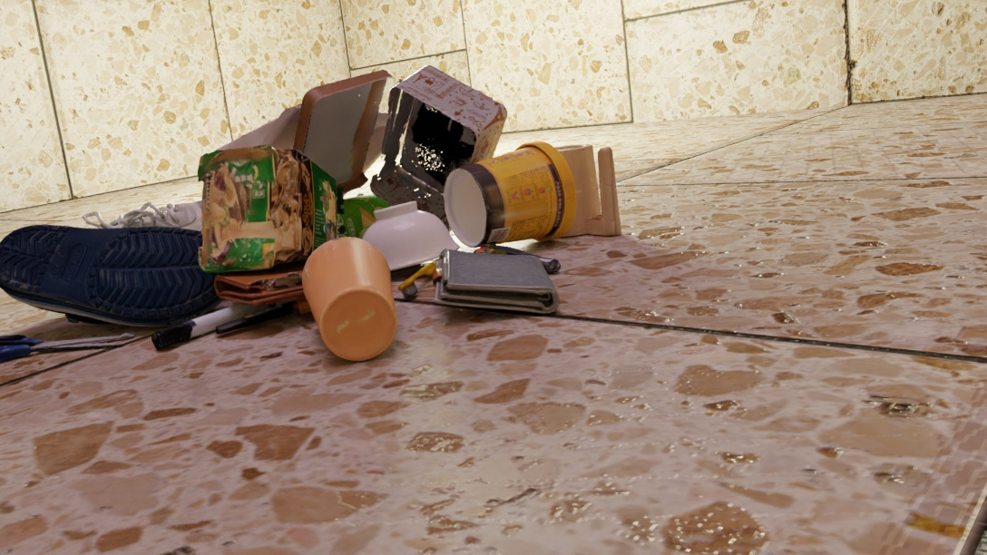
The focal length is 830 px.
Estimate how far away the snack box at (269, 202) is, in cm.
82.4
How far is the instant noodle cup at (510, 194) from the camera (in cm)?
96.0
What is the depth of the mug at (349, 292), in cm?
67.6
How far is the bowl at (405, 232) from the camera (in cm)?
93.1
